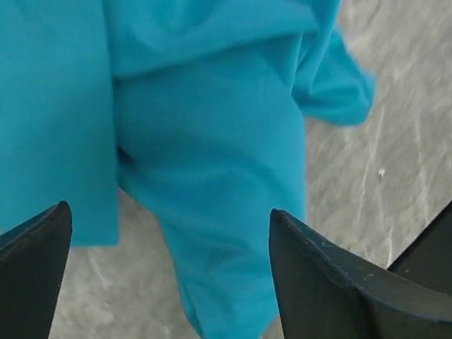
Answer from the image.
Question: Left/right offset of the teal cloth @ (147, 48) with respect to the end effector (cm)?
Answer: 1.6 centimetres left

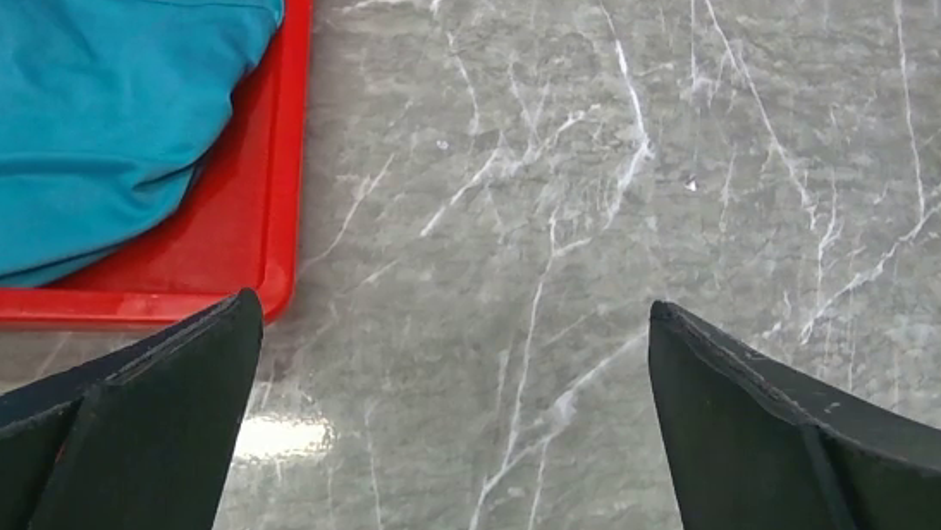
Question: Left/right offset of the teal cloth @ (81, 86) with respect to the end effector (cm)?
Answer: 21.5 centimetres left

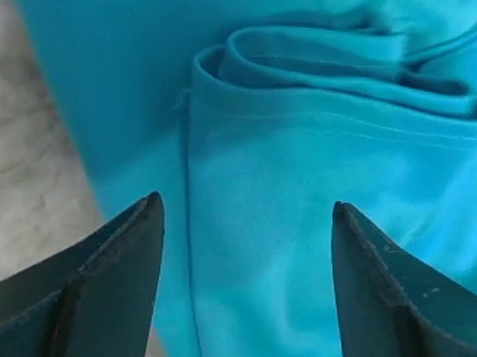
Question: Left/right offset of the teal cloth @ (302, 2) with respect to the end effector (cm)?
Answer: 1.6 centimetres right

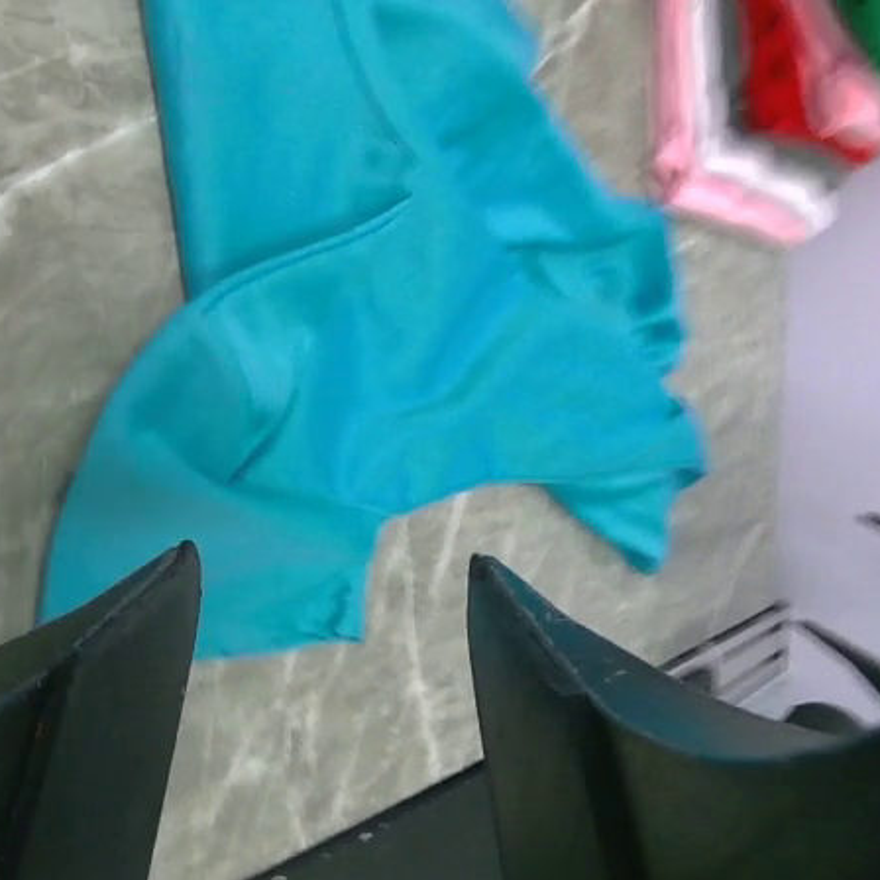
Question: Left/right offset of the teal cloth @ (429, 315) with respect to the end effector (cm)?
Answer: 3.4 centimetres right

